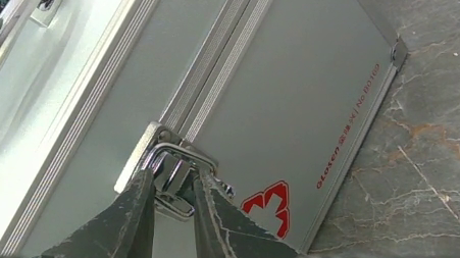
Q1. By how much, and which way, is the curved handle at pixel (x=34, y=3) off to the side of the gripper? [centimeters] Return JSON. Use signs: + is right.
A1. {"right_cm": -5.6}

Q2. Are the gripper fingertips closer than 2.1 centimeters to the latch at pixel (x=165, y=154)? Return JSON.
A2. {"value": true}

